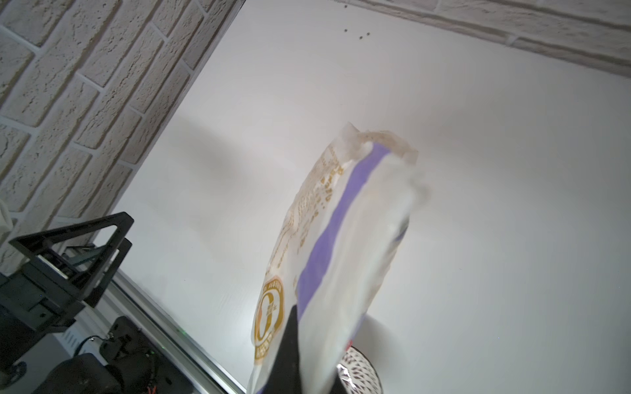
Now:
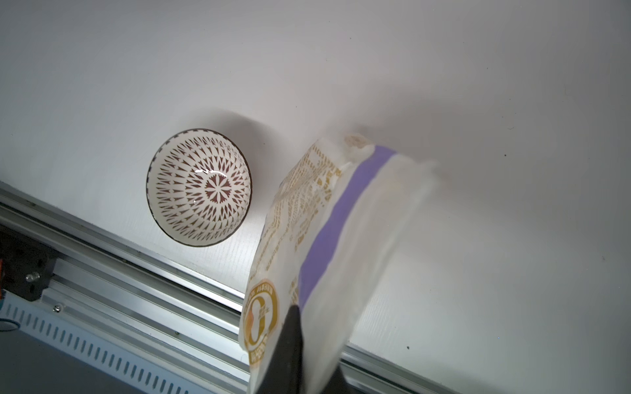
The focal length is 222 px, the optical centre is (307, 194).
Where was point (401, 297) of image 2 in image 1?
out of view
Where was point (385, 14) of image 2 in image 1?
[500, 251]
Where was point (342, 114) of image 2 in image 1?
[461, 332]
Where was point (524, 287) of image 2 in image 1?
out of view
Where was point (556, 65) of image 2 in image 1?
out of view
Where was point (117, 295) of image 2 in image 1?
out of view
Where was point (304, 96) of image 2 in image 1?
[426, 308]
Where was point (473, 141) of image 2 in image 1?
out of view
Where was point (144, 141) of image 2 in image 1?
hidden
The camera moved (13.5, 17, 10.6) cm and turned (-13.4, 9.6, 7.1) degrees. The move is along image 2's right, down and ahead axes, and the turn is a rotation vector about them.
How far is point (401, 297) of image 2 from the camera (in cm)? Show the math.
In image 1: out of view, so can't triangulate
Depth by eye ~ 27.5 cm
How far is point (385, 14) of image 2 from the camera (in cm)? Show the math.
In image 1: (500, 251)
Lens distortion: small, but non-square pixels can throw off triangulation
Depth by eye ~ 27.1 cm
